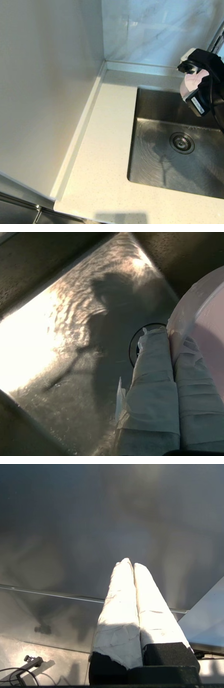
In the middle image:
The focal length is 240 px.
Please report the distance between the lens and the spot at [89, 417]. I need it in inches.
Maybe 19.1 in.

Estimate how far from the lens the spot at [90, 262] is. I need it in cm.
It's about 46.5 cm away.

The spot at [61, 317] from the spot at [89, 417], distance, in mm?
Approximately 204 mm.

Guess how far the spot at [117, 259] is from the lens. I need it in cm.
It's roughly 47.3 cm from the lens.

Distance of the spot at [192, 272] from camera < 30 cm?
No

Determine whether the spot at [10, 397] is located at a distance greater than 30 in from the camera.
No

